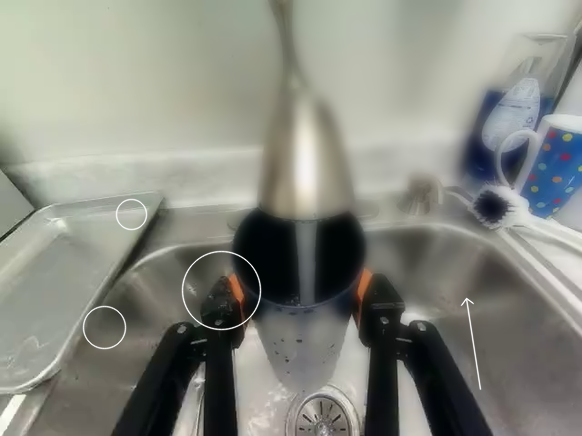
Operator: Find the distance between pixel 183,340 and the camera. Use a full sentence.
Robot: Looking through the camera, pixel 183,340 is about 11.4 cm away.
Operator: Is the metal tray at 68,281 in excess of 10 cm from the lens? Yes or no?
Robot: Yes
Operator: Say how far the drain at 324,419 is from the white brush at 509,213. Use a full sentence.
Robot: The straight-line distance between the drain at 324,419 and the white brush at 509,213 is 42.0 cm.
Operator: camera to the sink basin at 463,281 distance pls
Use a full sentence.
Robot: Looking through the camera, the sink basin at 463,281 is about 36.5 cm away.
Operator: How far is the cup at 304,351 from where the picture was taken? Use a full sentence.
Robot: From the lens, the cup at 304,351 is about 12.7 cm away.
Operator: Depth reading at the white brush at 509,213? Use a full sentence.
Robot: The white brush at 509,213 is at a depth of 31.2 cm.
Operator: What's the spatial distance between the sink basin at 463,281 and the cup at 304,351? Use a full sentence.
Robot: The sink basin at 463,281 and the cup at 304,351 sit about 36.1 cm from each other.
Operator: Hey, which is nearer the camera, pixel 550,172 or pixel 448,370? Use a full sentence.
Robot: Depth-wise, of pixel 550,172 and pixel 448,370, the nearer is pixel 448,370.
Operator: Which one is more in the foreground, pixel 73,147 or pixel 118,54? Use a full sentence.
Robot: Looking at pixel 73,147 and pixel 118,54, the camera sits closer to pixel 118,54.
